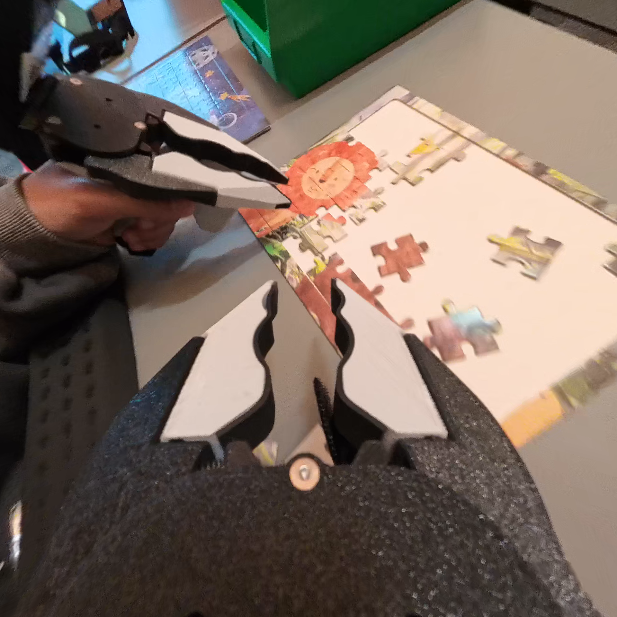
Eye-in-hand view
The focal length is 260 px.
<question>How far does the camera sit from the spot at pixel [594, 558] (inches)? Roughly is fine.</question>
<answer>Around 5 in.</answer>
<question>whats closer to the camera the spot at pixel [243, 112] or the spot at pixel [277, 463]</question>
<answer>The spot at pixel [277, 463] is closer.</answer>
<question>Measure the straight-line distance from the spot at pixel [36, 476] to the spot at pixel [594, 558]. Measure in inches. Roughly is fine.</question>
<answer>My estimate is 14 in.</answer>
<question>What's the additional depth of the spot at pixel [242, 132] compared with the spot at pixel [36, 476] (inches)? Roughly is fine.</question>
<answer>5 in farther.</answer>
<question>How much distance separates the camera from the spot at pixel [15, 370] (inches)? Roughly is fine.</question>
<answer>The spot at pixel [15, 370] sits about 9 in away.</answer>
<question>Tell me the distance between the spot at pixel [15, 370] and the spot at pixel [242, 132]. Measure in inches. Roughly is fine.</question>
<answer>About 13 in, straight-line.</answer>
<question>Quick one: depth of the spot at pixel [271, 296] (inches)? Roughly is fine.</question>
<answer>Somewhere near 5 in.</answer>
